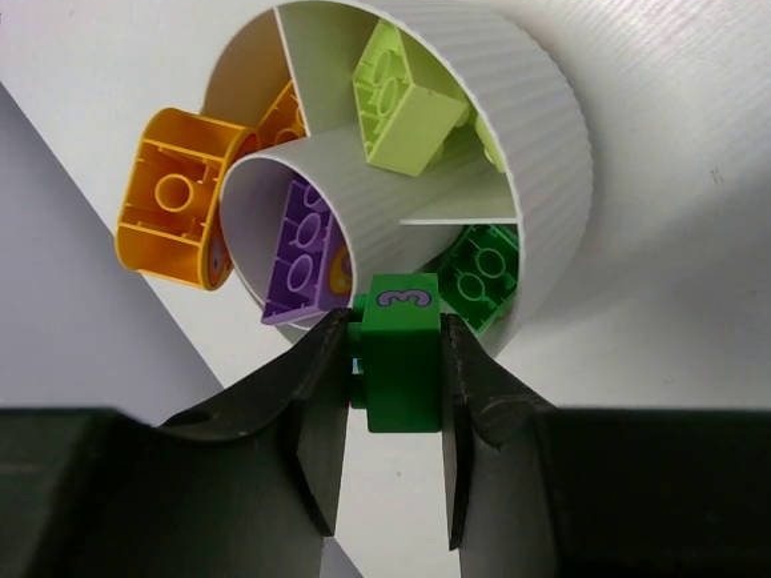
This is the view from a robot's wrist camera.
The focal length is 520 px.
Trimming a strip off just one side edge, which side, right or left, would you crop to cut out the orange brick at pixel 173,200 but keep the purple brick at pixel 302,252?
left
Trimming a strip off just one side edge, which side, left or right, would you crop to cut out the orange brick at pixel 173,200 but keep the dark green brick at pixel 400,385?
left
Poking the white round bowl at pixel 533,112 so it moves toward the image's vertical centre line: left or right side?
right
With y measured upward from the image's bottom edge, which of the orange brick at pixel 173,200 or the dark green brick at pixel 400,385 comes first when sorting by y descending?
the orange brick
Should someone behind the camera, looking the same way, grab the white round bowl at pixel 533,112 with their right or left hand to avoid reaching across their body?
right
